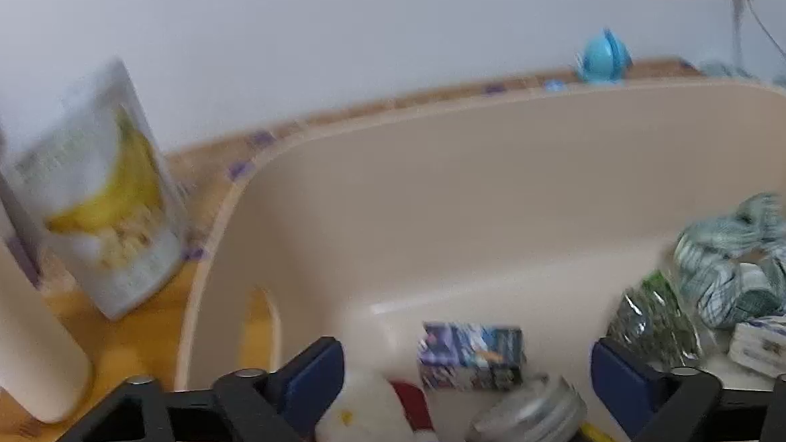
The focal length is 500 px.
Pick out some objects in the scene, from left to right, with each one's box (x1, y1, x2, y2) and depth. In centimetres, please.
white packet: [0, 59, 187, 319]; 27.3 cm
small patterned box: [418, 323, 524, 391]; 23.9 cm
small blue toy: [578, 29, 632, 83]; 45.3 cm
green plastic packet: [607, 271, 703, 368]; 23.8 cm

